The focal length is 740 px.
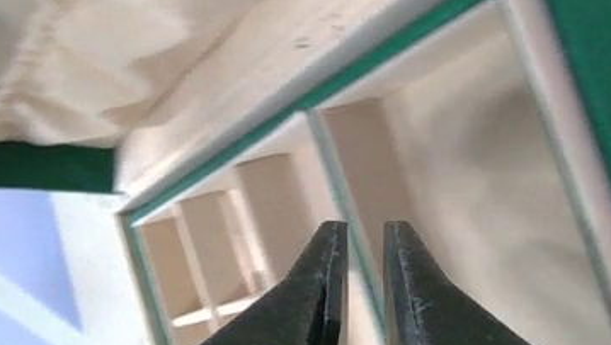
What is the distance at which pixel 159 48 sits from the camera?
0.18 metres

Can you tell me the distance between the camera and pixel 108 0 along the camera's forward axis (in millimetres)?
165

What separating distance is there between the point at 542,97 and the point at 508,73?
0.04m

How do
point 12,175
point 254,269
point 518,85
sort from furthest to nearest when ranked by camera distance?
1. point 12,175
2. point 254,269
3. point 518,85

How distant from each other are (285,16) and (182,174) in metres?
0.09

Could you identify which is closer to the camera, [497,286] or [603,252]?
[603,252]

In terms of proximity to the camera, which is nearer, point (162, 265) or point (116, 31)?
point (116, 31)

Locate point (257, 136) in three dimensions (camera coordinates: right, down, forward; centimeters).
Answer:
(-1.3, -1.0, 20.3)

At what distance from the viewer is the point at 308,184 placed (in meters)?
0.22

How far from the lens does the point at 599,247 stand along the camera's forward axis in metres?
0.10

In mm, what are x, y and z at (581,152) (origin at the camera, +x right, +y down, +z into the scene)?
(41, -3, 107)

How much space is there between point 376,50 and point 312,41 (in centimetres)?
1.8

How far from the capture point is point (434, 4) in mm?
135

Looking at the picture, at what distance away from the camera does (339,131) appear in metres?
0.17

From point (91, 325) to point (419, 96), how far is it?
20.67 inches

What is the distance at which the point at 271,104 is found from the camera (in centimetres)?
18.9

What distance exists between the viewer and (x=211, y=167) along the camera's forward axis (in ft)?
0.76

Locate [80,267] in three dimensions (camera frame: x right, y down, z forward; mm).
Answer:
(-181, 77, 620)

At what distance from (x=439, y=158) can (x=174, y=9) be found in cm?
6.8

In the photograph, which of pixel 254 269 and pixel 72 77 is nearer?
pixel 72 77

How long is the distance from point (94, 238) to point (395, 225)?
17.95 inches

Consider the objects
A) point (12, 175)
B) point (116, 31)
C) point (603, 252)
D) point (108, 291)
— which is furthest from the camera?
point (108, 291)

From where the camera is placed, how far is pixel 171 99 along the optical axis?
23.6cm
